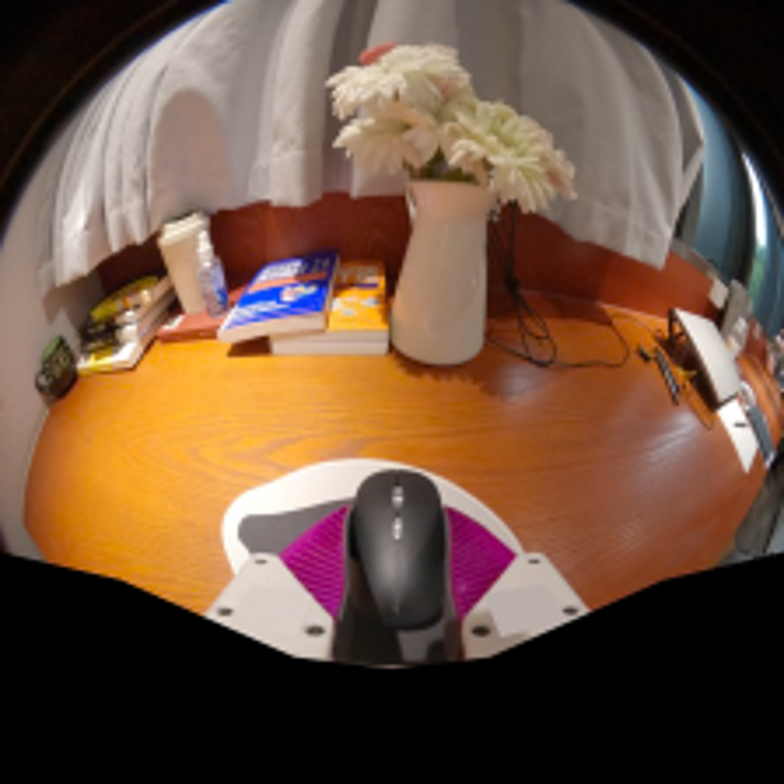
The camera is 9.7 in above the tabletop.
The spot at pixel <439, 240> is 5.9 in above the tabletop.
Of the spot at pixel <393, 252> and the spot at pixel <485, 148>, the spot at pixel <393, 252> is lower.
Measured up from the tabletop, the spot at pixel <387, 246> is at 2.6 in.
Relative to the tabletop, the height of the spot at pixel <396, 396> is 0.0 in.
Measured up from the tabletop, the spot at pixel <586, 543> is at 0.0 in.
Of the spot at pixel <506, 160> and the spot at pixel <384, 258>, the spot at pixel <384, 258> is lower.
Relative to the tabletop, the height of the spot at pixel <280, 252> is 2.6 in.
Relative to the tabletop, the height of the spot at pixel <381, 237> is 3.3 in.
